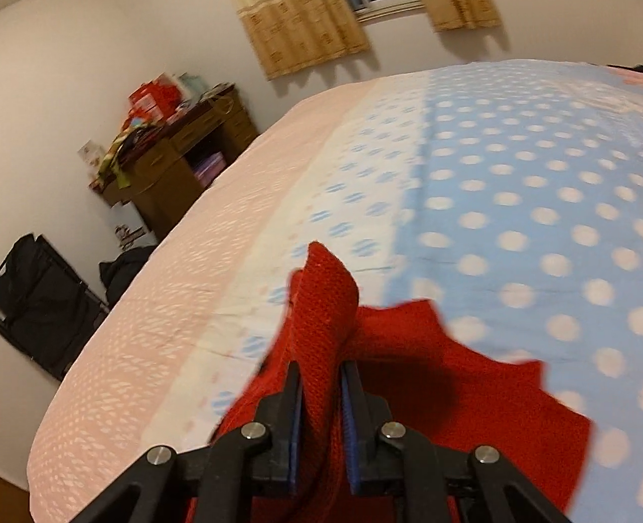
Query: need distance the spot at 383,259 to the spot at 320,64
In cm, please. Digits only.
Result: 206.4
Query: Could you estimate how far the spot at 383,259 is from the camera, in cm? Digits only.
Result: 34.4
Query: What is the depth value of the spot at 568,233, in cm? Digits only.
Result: 25.7
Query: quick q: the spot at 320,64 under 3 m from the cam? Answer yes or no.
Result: yes
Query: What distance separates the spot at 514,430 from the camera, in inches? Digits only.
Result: 6.3
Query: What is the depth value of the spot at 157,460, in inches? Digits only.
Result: 2.3
